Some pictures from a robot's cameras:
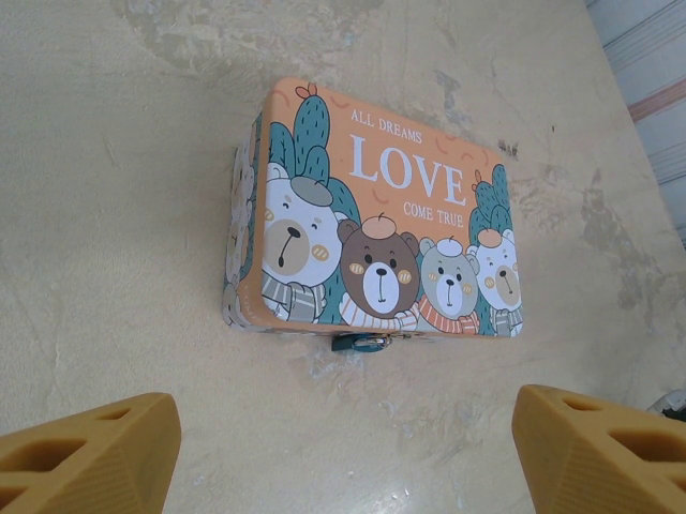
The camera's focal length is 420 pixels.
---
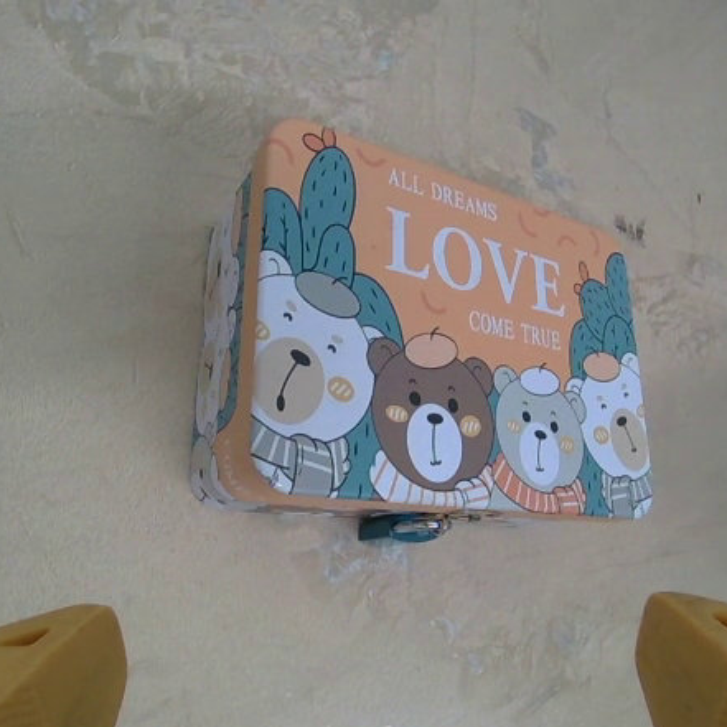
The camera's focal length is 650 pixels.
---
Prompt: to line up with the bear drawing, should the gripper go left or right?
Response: right

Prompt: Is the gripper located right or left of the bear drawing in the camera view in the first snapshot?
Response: left

